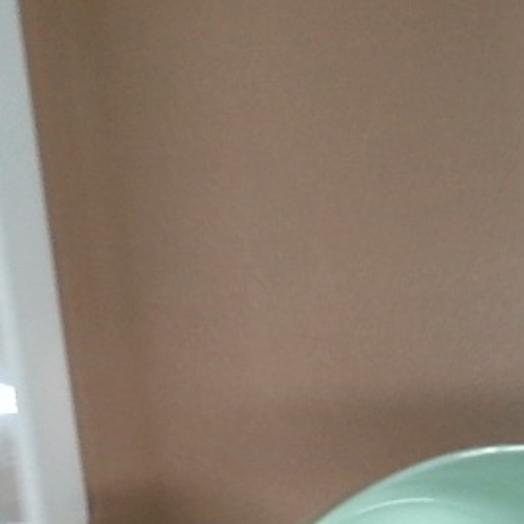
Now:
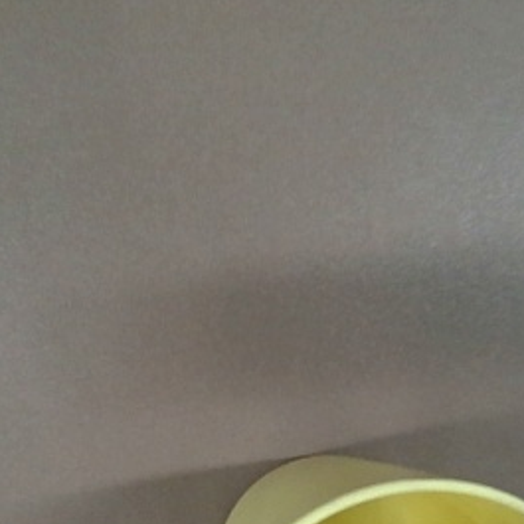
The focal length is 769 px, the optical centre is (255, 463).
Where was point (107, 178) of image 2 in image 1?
[522, 415]
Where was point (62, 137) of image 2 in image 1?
[496, 388]
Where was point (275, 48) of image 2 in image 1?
out of view
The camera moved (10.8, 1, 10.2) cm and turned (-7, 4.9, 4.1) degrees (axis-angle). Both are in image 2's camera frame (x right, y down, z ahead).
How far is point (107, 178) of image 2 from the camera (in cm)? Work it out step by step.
Match in image 1: (522, 415)
Lens distortion: small
Without the rotation = (522, 415) rotated by (7, -4.9, -4.1) degrees = (447, 305)
Disparity in x = 447 - 107 = 340 px
Pixels from centre = 447 - 255 = 192 px
Depth = (focal length * move right - pixels from centre * move ahead) / disparity = (769 * 10.8 - 192 * 10.2) / 340 = (8305.2 - 1958.4) / 340 = 6346.8 / 340 = 18.7 cm
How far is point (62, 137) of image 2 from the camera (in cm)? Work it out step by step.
Match in image 1: (496, 388)
Lens distortion: small
Without the rotation = (496, 388) rotated by (7, -4.9, -4.1) degrees = (420, 280)
Disparity in x = 420 - 62 = 358 px
Pixels from centre = 420 - 255 = 165 px
Depth = (focal length * move right - pixels from centre * move ahead) / disparity = (769 * 10.8 - 165 * 10.2) / 358 = (8305.2 - 1683) / 358 = 6622.2 / 358 = 18.5 cm
